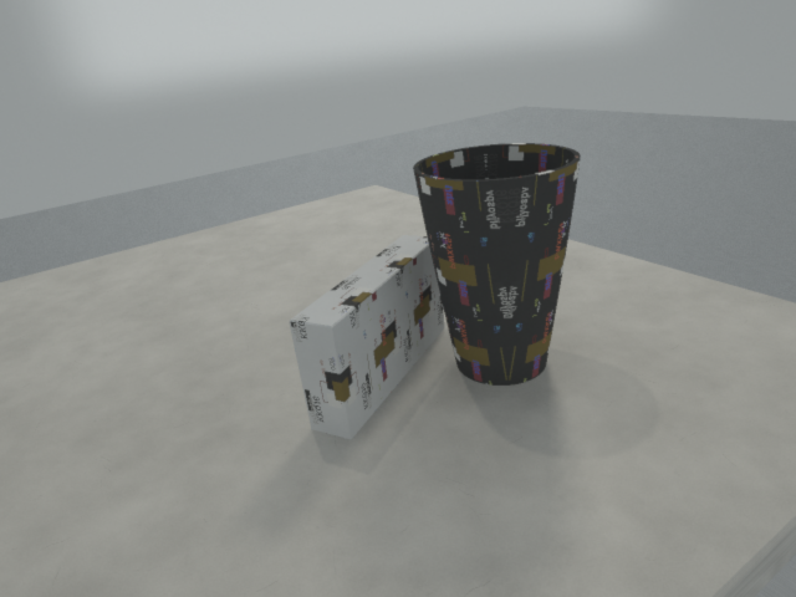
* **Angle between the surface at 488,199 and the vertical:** 6 deg
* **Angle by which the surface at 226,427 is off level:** 0 deg
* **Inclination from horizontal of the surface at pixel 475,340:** 82 deg
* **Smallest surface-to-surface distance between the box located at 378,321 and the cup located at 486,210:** 15 mm
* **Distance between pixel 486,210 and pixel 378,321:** 98 mm
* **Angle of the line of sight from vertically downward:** 65 deg
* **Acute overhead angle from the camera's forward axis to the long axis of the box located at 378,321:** 30 deg
